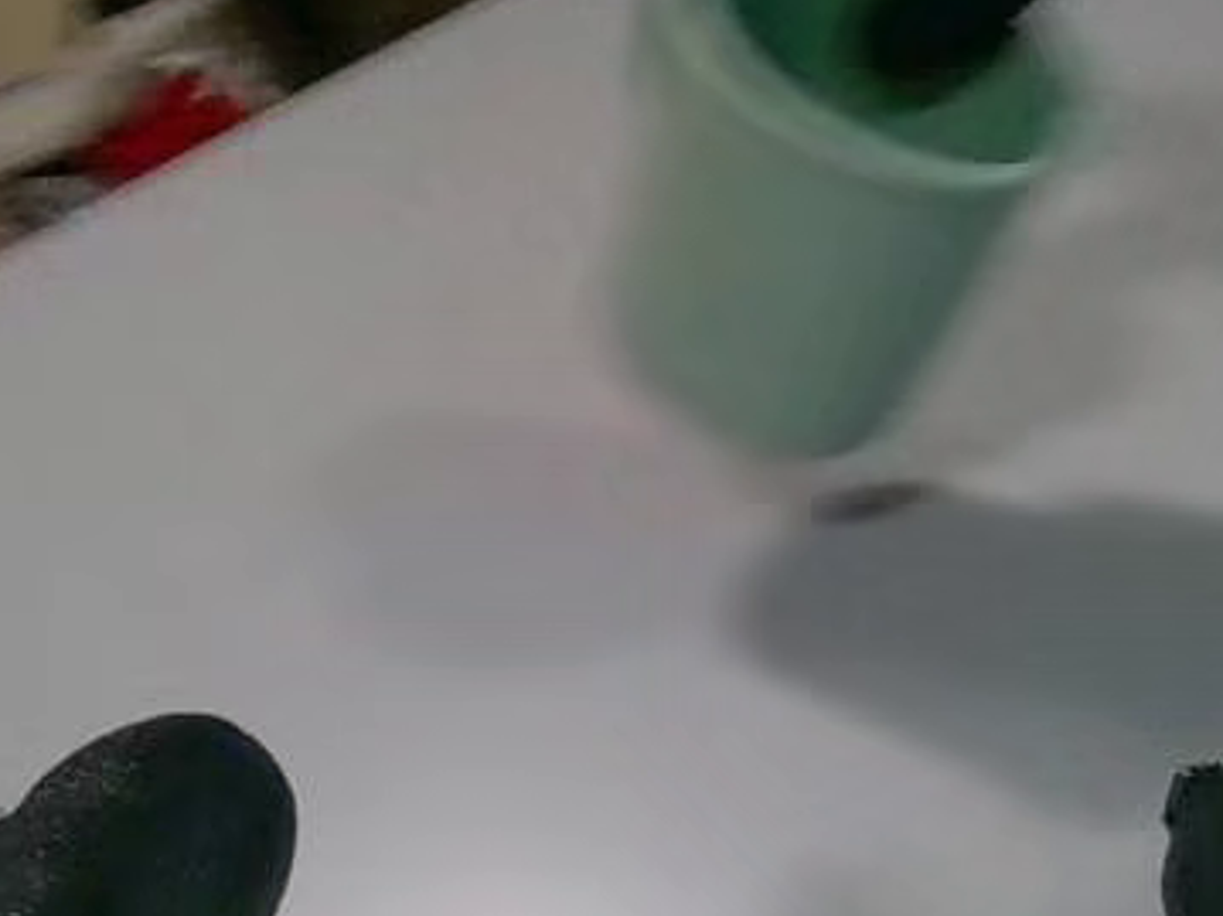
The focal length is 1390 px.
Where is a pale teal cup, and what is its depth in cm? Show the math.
Position in the image: (815, 216)
Edges: (646, 94), (972, 292)
Apparent span = sqrt((972 - 646)^2 + (292 - 94)^2) = 381 px
Actual span: about 7.0 cm
Distance = focal length * actual span / apparent span = 1390 * 7.0 / 381 = 25.5 cm
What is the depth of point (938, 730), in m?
0.296
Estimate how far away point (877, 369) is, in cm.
26.8
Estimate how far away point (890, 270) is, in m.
0.248
